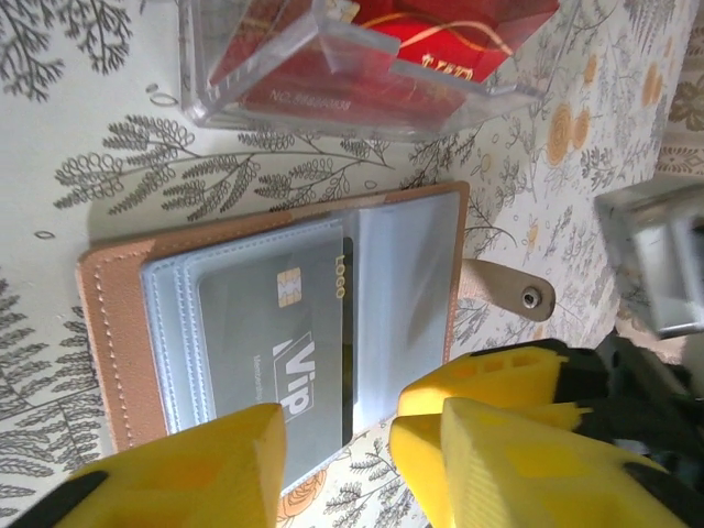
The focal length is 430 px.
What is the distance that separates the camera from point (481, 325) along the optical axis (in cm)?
26.4

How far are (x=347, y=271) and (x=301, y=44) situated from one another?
0.081m

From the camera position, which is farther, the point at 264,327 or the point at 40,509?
the point at 264,327

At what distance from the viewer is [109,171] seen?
0.312 ft

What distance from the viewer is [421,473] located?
0.139 meters

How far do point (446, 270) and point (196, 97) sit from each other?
0.422ft

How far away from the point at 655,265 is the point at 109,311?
0.139 m

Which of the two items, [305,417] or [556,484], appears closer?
[556,484]

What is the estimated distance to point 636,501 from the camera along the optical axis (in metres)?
0.054

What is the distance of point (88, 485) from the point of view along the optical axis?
0.060m

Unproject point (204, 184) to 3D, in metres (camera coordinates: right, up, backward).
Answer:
(-0.040, 0.021, -0.112)

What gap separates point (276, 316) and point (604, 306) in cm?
51.4

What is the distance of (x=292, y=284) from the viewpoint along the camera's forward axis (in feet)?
0.422

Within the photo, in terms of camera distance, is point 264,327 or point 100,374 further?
point 264,327

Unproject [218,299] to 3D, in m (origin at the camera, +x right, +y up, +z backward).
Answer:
(-0.036, -0.009, -0.112)

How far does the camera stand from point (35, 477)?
0.100 metres

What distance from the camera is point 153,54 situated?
3.75 inches

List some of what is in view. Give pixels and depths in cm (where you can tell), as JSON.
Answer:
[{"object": "dark card", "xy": [348, 330], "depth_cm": 15.4}, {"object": "clear tray", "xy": [330, 99]}, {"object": "grey card", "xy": [275, 341], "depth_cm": 12.9}]
